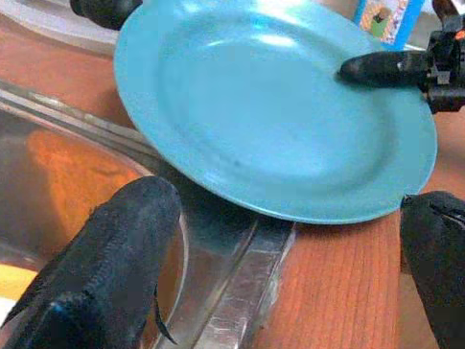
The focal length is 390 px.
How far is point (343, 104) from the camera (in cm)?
31.4
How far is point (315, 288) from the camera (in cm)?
19.7
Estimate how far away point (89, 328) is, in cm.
6.0
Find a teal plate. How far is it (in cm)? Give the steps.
Location: (260, 102)
Edge pixels: (122, 27), (428, 179)
Size in pixels = √((428 - 122)² + (179 - 27)²) = 342 px
True size ≈ 22.5 cm
Depth = focal length × true size / size in pixels = 390 × 22.5 / 342 = 25.7 cm
